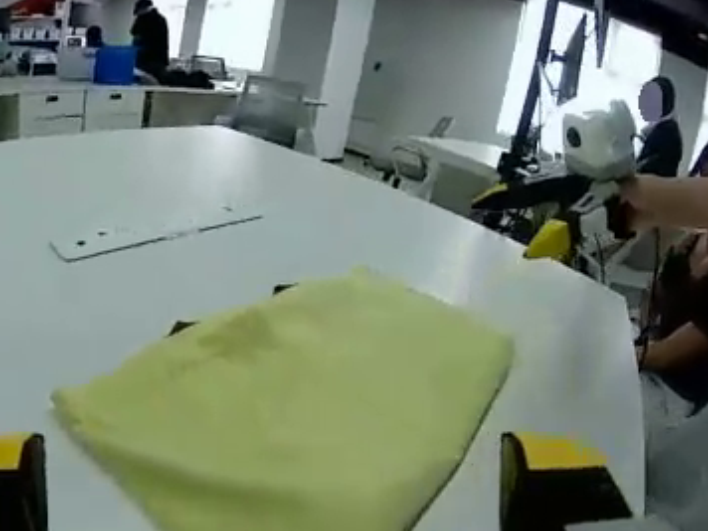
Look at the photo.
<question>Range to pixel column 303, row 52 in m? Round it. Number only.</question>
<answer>4.1</answer>
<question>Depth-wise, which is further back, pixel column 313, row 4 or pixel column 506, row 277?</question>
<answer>pixel column 313, row 4</answer>
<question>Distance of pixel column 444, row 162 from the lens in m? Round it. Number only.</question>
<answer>2.3</answer>
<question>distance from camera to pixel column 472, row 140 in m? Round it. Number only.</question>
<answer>4.7</answer>
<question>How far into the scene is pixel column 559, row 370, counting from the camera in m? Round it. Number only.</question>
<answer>0.4</answer>
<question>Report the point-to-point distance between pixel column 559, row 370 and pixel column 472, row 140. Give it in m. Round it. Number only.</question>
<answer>4.7</answer>
